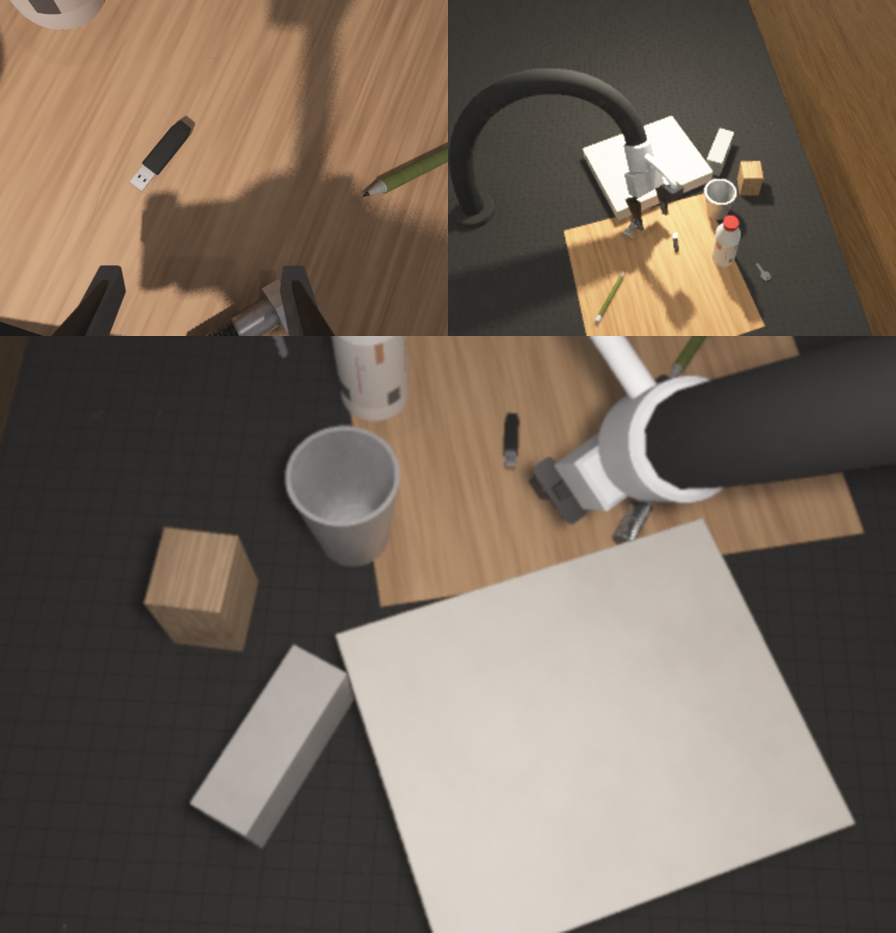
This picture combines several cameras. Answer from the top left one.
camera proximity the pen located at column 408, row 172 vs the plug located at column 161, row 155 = The plug.
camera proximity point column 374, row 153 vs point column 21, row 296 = Point column 21, row 296.
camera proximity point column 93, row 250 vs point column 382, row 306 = Point column 93, row 250.
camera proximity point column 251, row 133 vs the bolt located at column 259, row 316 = The bolt located at column 259, row 316.
